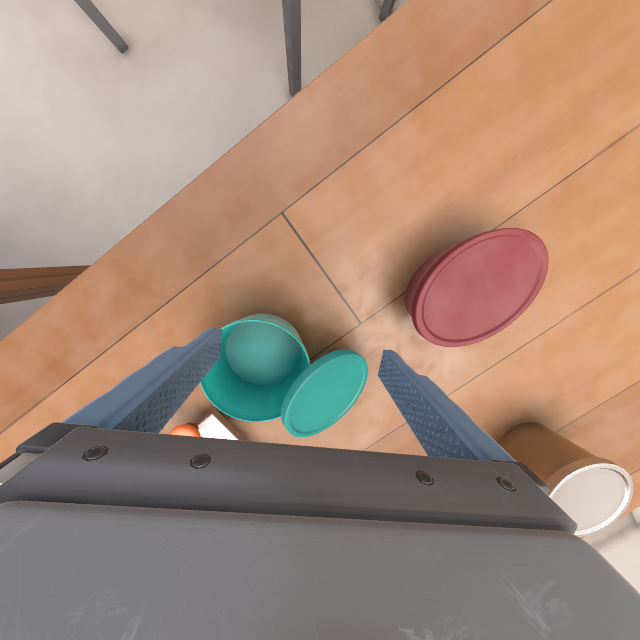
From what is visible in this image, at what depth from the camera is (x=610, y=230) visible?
27.4 cm

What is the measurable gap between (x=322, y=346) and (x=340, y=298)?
0.057 metres

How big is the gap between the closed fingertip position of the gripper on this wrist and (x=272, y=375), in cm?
9.6

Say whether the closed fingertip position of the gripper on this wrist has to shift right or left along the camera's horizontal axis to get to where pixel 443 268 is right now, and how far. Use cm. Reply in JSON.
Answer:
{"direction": "right", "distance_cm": 11.9}

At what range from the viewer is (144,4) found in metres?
0.773

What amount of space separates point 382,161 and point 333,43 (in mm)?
950

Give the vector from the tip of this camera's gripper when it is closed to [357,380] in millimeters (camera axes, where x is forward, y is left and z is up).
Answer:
(70, -54, -39)

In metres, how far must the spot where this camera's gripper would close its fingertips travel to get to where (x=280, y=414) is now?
0.074

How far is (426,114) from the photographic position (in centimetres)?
23.5

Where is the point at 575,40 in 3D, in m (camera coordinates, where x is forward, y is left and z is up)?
(0.229, -0.229, 0.251)

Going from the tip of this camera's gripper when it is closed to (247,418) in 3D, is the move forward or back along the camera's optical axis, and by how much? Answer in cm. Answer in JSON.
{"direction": "forward", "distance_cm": 3.3}

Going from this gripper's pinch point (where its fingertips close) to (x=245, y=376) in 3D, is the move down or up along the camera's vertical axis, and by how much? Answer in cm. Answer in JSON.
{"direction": "down", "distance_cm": 3.6}

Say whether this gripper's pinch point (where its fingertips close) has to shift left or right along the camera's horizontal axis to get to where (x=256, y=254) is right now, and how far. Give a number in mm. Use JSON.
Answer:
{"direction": "left", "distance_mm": 50}

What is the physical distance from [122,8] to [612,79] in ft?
4.100

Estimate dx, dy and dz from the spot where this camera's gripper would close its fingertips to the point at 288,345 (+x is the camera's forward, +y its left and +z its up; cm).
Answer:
(7.3, 2.1, -0.1)

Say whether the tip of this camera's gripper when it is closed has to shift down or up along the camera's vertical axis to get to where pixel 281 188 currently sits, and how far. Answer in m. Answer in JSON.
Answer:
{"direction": "up", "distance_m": 0.152}

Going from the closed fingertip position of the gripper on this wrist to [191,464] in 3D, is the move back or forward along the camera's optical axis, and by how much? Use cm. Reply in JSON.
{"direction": "back", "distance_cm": 14.5}

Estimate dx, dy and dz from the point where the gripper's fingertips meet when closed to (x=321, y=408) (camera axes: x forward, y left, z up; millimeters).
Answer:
(53, -15, -63)

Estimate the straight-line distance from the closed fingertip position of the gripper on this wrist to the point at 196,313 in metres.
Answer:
0.134

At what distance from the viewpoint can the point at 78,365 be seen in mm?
271
